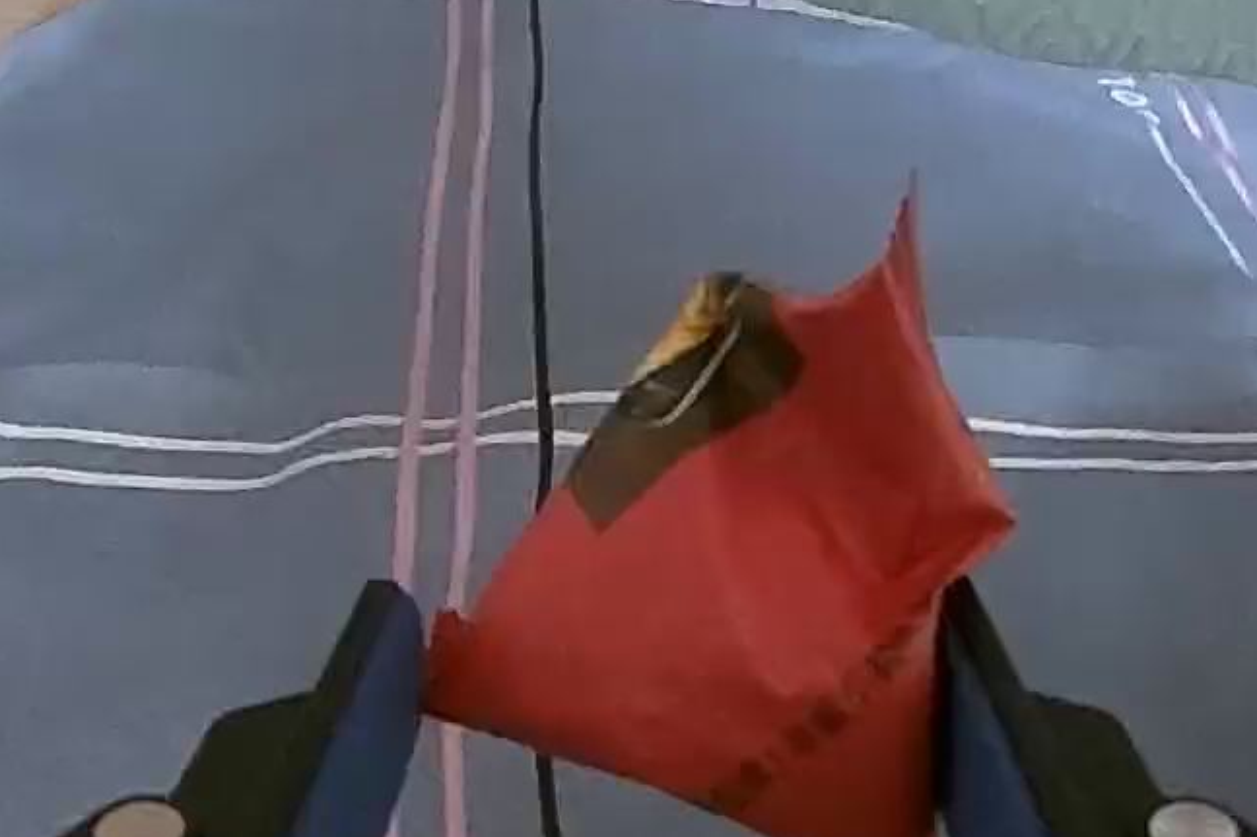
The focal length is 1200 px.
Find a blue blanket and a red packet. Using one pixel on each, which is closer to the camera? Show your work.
Blue blanket: at (175, 352), depth ≈ 32.1 cm
Red packet: at (713, 616), depth ≈ 10.2 cm
Comparison: 10.2 < 32.1
Closer: red packet
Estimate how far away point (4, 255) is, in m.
0.340
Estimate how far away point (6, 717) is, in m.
0.227
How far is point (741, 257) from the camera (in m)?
0.394
